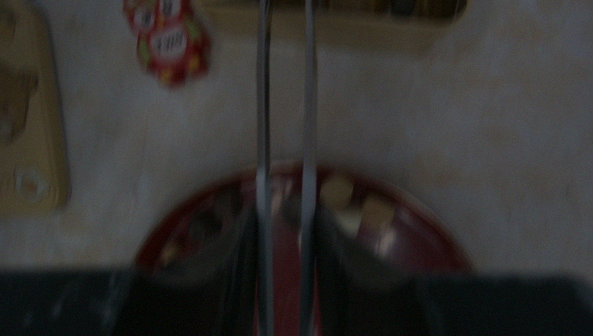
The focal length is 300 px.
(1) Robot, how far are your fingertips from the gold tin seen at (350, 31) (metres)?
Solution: 0.133 m
